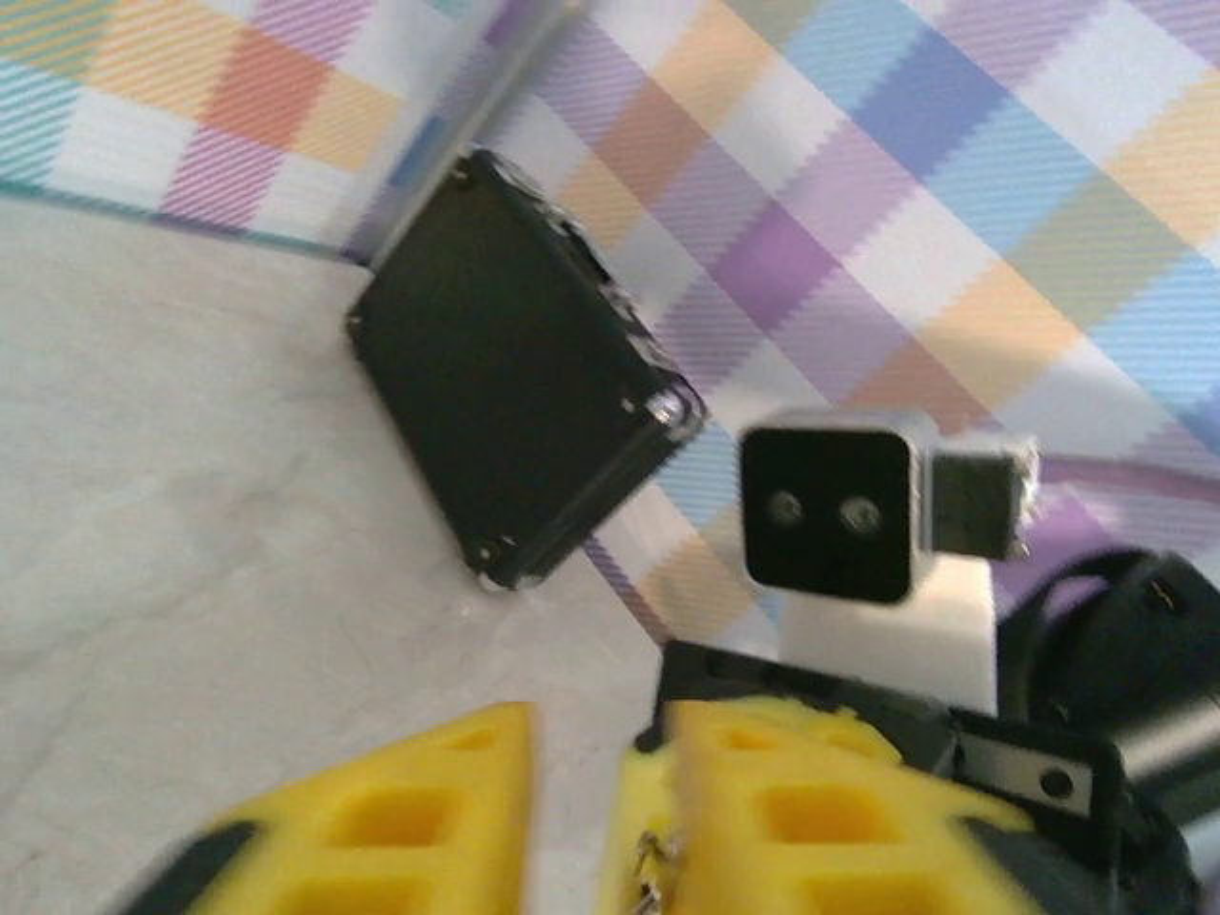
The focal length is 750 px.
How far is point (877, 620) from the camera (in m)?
0.177
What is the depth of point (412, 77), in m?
0.709
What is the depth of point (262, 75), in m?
0.604
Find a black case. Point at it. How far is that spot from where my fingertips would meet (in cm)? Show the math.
Where the fingertips would meet: pixel (605, 743), depth ≈ 9.3 cm
Black case: pixel (527, 389), depth ≈ 53.5 cm
Ahead = object depth - fingertip depth = 53.5 - 9.3 = 44.2 cm
Right of the fingertips ≈ -5.2 cm
Down from the fingertips ≈ -8.5 cm
Total distance = sqrt(ahead^2 + right^2 + down^2) = sqrt(44.2^2 + (-5.2)^2 + (-8.5)^2) = 45.3 cm
